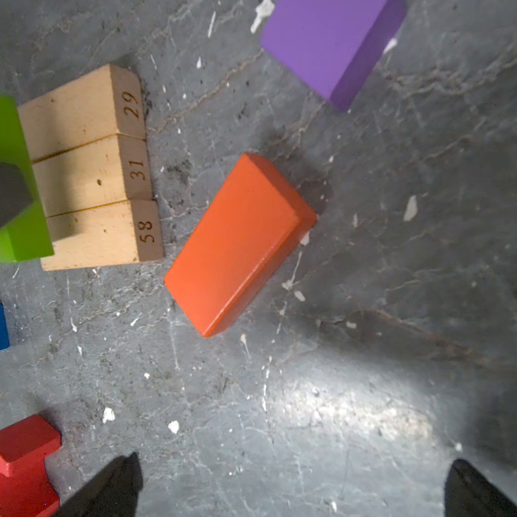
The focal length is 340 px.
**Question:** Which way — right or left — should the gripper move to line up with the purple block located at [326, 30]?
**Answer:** right

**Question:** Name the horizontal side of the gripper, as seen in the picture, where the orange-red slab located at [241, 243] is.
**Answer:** left

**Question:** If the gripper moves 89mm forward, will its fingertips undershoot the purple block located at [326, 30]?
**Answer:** no

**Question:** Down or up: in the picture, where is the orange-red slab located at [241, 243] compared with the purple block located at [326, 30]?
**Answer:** down

